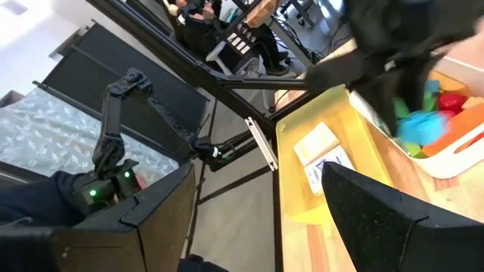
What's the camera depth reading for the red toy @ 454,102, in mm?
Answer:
358
